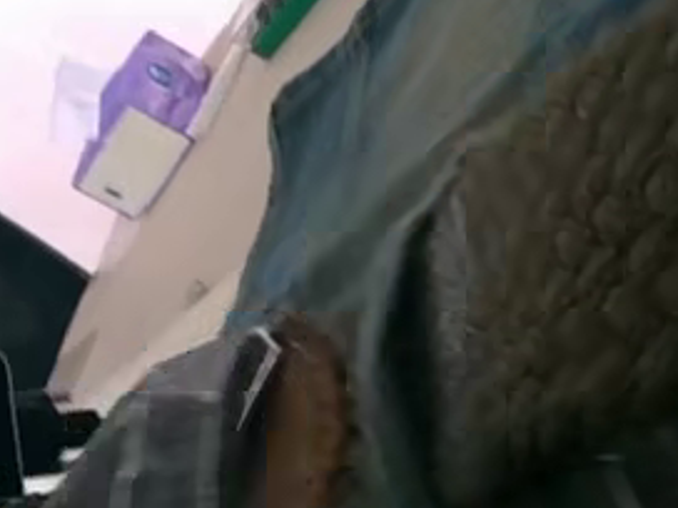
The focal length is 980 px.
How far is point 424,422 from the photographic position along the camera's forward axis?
0.080 metres

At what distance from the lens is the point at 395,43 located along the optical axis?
1.342ft

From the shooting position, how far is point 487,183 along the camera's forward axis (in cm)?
8.0

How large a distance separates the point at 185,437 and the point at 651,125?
0.041 metres

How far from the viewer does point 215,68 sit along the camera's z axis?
0.817 meters

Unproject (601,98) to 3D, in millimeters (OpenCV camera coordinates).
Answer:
(19, -11, 72)

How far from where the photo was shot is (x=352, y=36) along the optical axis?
0.459 m

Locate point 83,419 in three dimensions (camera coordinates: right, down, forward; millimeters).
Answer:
(-66, 43, 250)

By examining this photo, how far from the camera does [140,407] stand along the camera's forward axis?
0.081m

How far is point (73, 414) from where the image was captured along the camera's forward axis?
0.820 ft

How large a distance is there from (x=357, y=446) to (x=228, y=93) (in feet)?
2.151

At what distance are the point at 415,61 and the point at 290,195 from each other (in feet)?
0.308

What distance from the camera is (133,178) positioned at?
2.532 feet

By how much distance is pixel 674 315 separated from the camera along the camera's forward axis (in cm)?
6.5

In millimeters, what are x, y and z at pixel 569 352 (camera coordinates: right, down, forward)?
(16, 7, 69)
